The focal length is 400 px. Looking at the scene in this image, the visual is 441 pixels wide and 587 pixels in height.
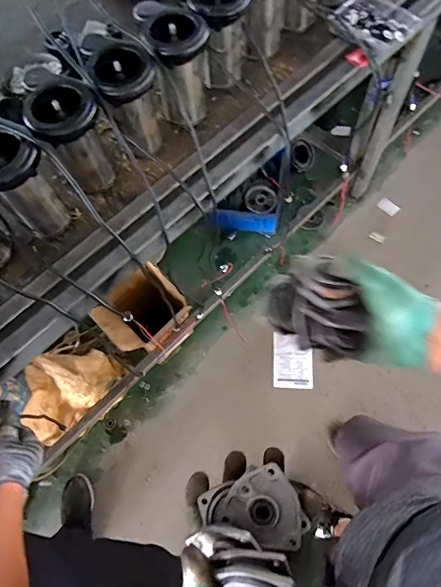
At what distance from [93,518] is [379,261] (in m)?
1.42

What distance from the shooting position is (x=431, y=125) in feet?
5.73

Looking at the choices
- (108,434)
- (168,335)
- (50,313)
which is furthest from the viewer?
(108,434)

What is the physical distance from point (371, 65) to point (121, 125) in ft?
1.92

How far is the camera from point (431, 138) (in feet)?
5.80

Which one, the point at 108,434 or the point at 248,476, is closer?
the point at 248,476

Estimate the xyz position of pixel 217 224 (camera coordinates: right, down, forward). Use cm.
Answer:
(-1.3, -27.6, 160.8)

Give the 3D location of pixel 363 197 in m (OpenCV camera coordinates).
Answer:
(0.577, -0.386, 1.615)

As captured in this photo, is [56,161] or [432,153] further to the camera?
[432,153]

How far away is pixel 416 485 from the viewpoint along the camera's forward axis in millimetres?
509

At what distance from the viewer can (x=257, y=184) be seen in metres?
1.54

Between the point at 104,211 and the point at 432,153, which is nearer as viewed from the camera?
the point at 104,211

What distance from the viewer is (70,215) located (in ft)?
2.57

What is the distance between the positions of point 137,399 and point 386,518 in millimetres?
1076

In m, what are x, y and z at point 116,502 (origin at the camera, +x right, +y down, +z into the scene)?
(-0.332, 0.666, 1.279)

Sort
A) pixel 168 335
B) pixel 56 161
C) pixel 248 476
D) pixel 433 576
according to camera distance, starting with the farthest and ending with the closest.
pixel 168 335, pixel 56 161, pixel 248 476, pixel 433 576

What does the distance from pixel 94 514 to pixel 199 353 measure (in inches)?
23.78

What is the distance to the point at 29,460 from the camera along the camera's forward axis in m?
0.54

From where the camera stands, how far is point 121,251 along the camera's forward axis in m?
0.76

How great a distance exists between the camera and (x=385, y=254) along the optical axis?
5.474 ft

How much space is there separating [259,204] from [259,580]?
1343 mm

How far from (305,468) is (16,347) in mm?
1024

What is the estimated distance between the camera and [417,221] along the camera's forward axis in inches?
67.37
